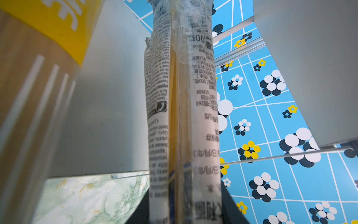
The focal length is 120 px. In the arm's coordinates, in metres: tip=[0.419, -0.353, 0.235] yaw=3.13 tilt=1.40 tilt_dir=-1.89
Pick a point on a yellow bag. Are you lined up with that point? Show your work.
Yellow bag: at (48, 29)
Spot straight below the gripper: (47, 202)
Gap right in the image ≈ -0.103 m
Gap up in the image ≈ 0.037 m
Image right, in the arm's axes = (cos(yaw), sin(yaw)) = (cos(3.13), sin(3.13)) = (-1.000, 0.012)
Image up, in the arm's axes = (-sin(yaw), cos(yaw)) = (-0.012, -1.000)
Move = gap right * image right + gap up * image up = -0.103 * (-1.000, 0.012) + 0.037 * (-0.012, -1.000) = (0.103, -0.038) m
Goal = tip + move = (0.419, -0.353) + (0.103, -0.038) = (0.522, -0.391) m
Length of the move = sqrt(0.103^2 + (-0.038)^2) = 0.110 m
Lined up (within 0.02 m)? 0.110 >= 0.02, so no
